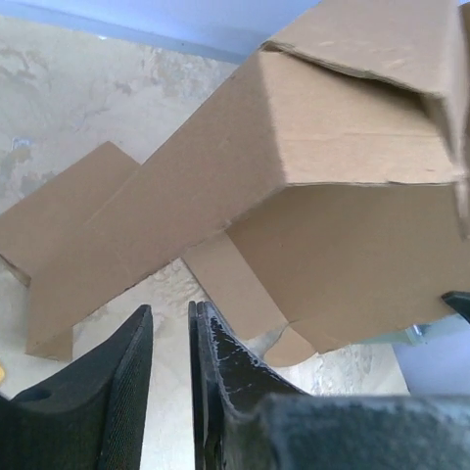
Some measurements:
(1) What lateral offset do the fingertips have to make up to be aligned with the cardboard at (404, 122)?
[A] left 7.6 cm
[B] right 7.6 cm
Solution: B
(2) How far should I advance the hand so its fingertips are level with the cardboard at (404, 122)?
[A] 4.0 cm
[B] 2.0 cm
[C] 8.1 cm
Solution: A
